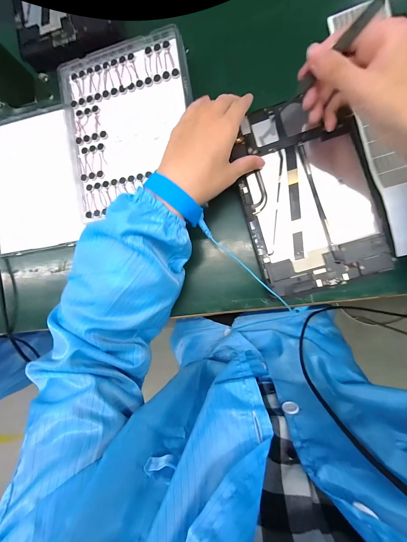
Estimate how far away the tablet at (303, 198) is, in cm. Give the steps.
Edge pixels: (277, 104), (331, 287)
Real size ~ 23.4 cm
Size in the image = sqrt((331 - 277)**2 + (287 - 104)**2) = 191 px
Focal length ~ 220 px
Depth = focal length * real size / size in the image = 220 * 23.4 / 191 = 27.0 cm
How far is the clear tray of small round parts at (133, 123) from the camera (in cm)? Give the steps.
Edge pixels: (174, 25), (83, 222)
Real size ~ 28.1 cm
Size in the image = sqrt((174 - 83)**2 + (222 - 25)**2) = 217 px
Depth = focal length * real size / size in the image = 220 * 28.1 / 217 = 28.5 cm
